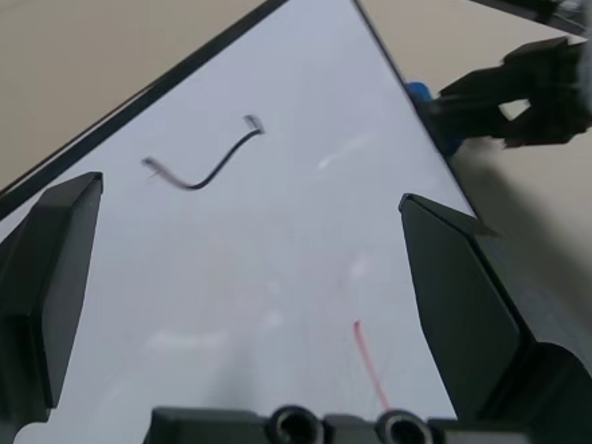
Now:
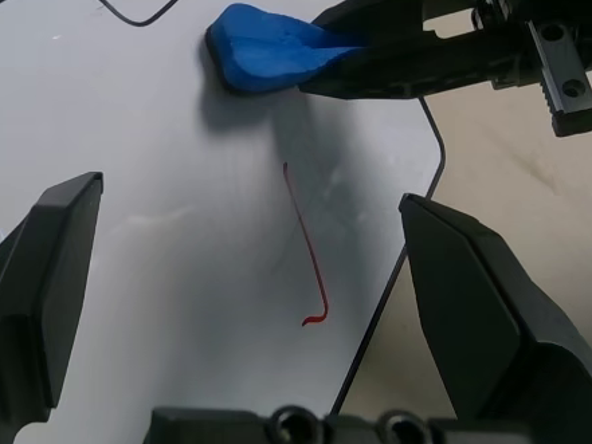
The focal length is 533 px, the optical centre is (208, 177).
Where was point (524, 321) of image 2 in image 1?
on the gripper
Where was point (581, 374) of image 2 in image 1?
on the gripper
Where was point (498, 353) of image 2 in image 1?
on the gripper
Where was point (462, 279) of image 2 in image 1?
on the gripper
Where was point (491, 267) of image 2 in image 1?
on the gripper
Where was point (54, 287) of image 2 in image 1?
on the gripper
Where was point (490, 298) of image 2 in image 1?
on the gripper
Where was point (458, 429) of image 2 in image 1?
on the gripper
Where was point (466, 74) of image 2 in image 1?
moved
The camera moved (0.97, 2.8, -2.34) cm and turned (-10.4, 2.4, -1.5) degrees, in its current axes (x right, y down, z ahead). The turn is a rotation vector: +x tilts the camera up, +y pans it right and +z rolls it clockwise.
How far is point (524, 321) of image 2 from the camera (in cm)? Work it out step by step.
In image 1: it moves with the camera, so can't triangulate
Depth: about 8.1 cm
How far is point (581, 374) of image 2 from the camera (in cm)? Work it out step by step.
In image 1: it moves with the camera, so can't triangulate
Depth: about 7.4 cm
